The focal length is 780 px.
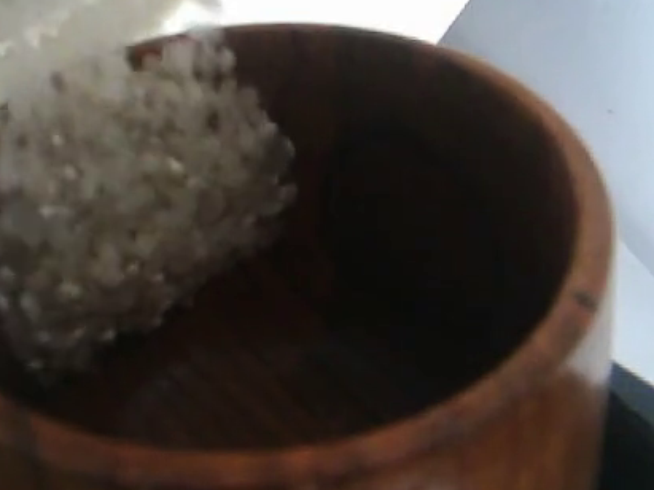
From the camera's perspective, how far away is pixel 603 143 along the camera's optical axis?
578 mm

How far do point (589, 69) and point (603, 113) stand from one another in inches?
1.30

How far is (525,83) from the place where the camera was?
59.2 centimetres

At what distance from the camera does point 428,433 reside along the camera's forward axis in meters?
0.061

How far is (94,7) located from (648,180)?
1.652 ft

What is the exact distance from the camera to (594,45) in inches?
22.28

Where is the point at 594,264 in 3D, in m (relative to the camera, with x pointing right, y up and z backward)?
(0.025, -0.002, -0.076)

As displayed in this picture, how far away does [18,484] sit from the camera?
64 mm

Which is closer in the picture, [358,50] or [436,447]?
[436,447]

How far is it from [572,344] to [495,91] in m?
0.040

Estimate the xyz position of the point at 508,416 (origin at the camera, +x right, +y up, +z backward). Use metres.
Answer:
(0.014, -0.014, -0.065)

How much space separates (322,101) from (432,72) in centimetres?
1.7

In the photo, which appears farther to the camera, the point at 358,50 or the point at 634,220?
the point at 634,220

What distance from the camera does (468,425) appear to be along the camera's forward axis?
62 millimetres

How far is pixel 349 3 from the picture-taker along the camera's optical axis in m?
0.334

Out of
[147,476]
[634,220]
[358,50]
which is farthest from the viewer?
[634,220]

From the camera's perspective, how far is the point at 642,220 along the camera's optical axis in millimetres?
576

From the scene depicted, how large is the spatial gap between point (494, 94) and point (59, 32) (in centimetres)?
8.4

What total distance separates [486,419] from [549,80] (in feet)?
1.831

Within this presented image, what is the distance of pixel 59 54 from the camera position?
0.140m

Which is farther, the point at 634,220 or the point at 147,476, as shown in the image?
the point at 634,220

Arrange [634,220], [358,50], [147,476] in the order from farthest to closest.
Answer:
[634,220] > [358,50] > [147,476]

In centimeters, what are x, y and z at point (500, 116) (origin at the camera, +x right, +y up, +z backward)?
(2.1, 1.6, -9.8)
